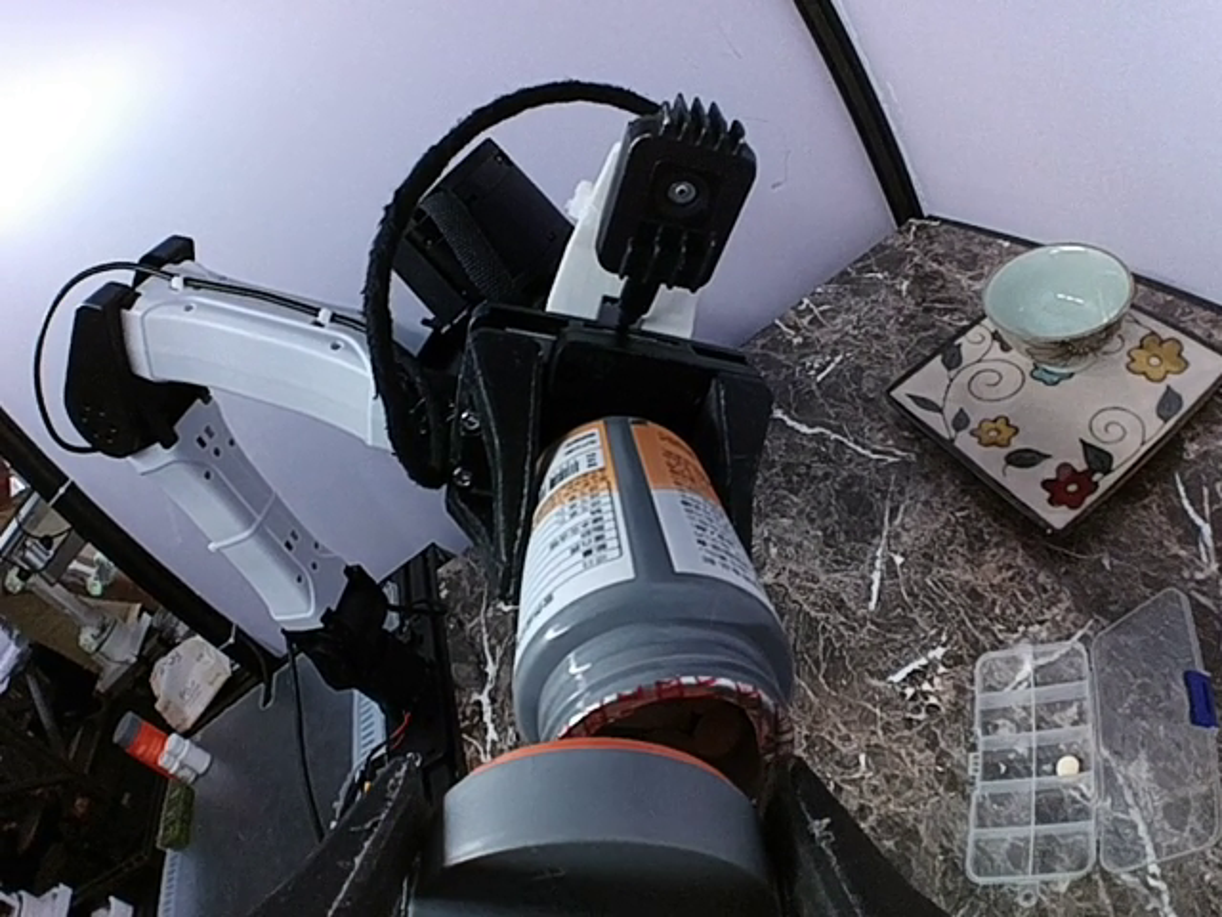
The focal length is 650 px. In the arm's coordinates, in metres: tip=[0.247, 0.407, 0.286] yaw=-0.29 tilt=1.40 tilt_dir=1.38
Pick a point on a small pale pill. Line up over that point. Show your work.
Small pale pill: at (1070, 765)
Going straight down, the gripper lands at: (595, 792)
Offset right in the image ≈ 0.117 m
Offset up in the image ≈ 0.060 m
Image right, in the arm's axes = (cos(yaw), sin(yaw)) = (cos(-0.29), sin(-0.29)) = (0.958, -0.286)
Image up, in the arm's axes = (-sin(yaw), cos(yaw)) = (0.286, 0.958)
Move = offset right * image right + offset up * image up = 0.117 * (0.958, -0.286) + 0.060 * (0.286, 0.958) = (0.129, 0.024) m
Goal = tip + move = (0.247, 0.407) + (0.129, 0.024) = (0.376, 0.431) m
Length of the move = sqrt(0.129^2 + 0.024^2) = 0.131 m
Lined up before moving (within 0.02 m)? 0.131 >= 0.02, so no
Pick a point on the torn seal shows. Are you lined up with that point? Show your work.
Torn seal shows: at (751, 696)
Going straight down, the gripper lands at: (595, 792)
Offset right in the image ≈ 0.026 m
Offset up in the image ≈ 0.011 m
Image right, in the arm's axes = (cos(yaw), sin(yaw)) = (cos(-0.29), sin(-0.29)) = (0.958, -0.286)
Image up, in the arm's axes = (-sin(yaw), cos(yaw)) = (0.286, 0.958)
Move = offset right * image right + offset up * image up = 0.026 * (0.958, -0.286) + 0.011 * (0.286, 0.958) = (0.028, 0.003) m
Goal = tip + move = (0.247, 0.407) + (0.028, 0.003) = (0.275, 0.410) m
Length of the move = sqrt(0.028^2 + 0.003^2) = 0.028 m
Lined up (within 0.02 m)? 0.028 >= 0.02, so no
